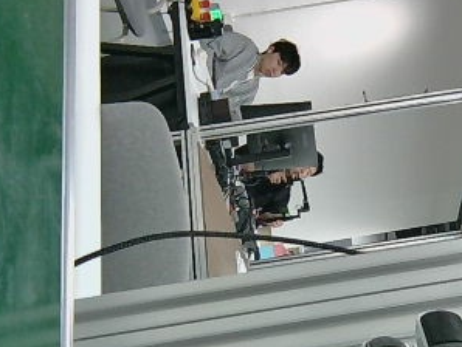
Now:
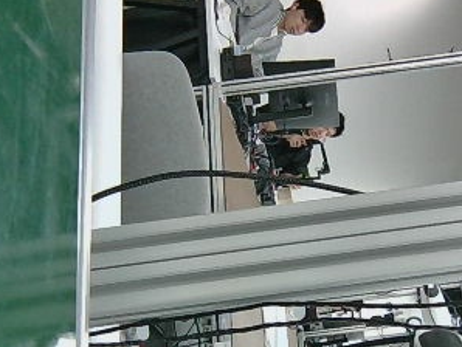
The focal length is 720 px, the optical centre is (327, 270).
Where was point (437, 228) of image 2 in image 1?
[421, 289]
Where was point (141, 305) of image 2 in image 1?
out of view
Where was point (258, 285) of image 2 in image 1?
out of view
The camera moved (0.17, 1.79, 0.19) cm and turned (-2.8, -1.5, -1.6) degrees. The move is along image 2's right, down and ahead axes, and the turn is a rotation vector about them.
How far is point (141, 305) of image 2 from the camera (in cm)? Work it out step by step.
Match in image 1: out of view, so can't triangulate
Estimated depth ~ 46.0 cm
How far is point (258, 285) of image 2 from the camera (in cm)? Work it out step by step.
Match in image 1: out of view, so can't triangulate
Estimated depth ~ 45.9 cm
